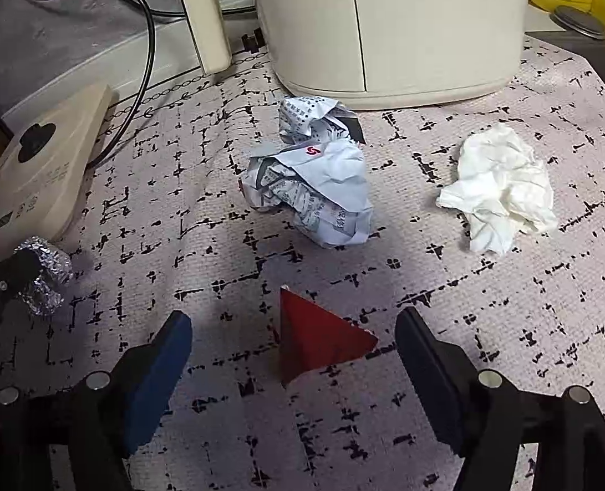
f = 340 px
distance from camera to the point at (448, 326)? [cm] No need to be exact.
14 centimeters

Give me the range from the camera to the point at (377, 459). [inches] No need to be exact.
5 inches

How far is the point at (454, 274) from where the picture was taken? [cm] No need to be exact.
16 centimeters

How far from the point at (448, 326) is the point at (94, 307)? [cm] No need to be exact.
20 centimeters

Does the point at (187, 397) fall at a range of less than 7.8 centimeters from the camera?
no

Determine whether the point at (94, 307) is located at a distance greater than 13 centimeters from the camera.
yes

